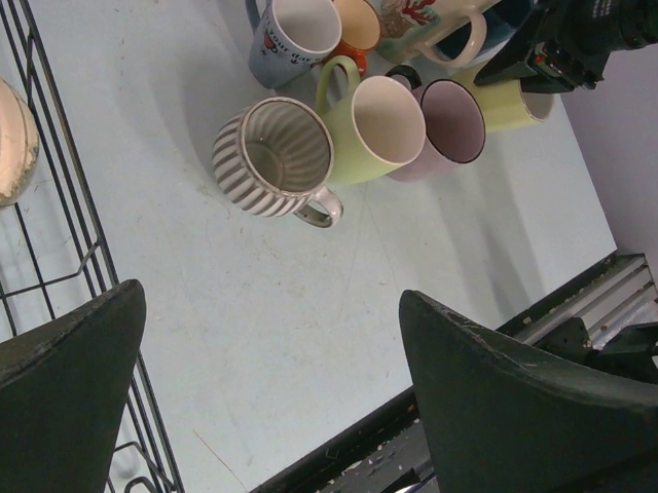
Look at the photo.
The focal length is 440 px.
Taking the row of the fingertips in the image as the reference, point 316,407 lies below it.
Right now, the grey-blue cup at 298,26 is 13.5 in from the gripper tips.
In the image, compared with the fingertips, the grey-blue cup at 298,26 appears higher.
